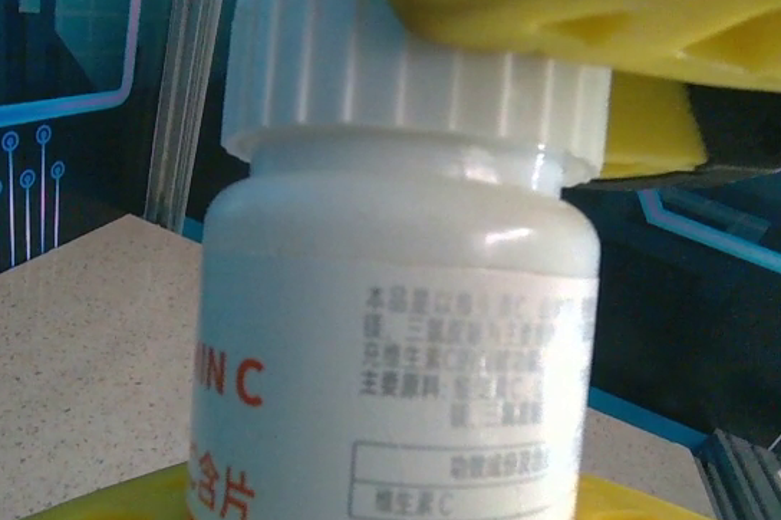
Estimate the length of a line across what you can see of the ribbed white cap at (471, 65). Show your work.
True size ~ 4.1 cm
Edges: (230, 47), (611, 76)
Size in the image = sqrt((611 - 230)**2 + (76 - 47)**2) = 382 px
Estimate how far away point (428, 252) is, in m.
0.050
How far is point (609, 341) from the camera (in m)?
0.641
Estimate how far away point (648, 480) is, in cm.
53.5
